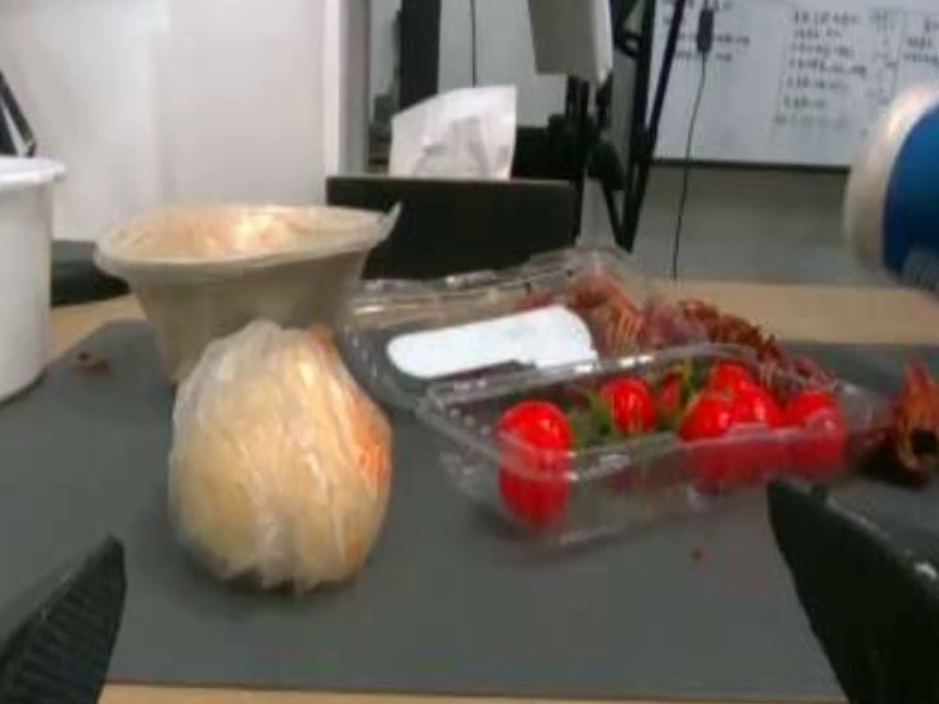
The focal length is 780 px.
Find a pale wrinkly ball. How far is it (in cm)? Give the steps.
Pixel: (283, 444)
Edges: (172, 444), (390, 467)
Size in the image = √((390 − 172)² + (467 − 444)²) = 219 px
Physical size ≈ 7.3 cm
Depth = focal length × physical size ÷ size in the image = 780 × 7.3 ÷ 219 = 26.0 cm
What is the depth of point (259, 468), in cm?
24.2
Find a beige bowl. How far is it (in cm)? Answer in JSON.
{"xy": [209, 268], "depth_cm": 37.3}
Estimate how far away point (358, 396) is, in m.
0.276
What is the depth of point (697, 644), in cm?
23.8
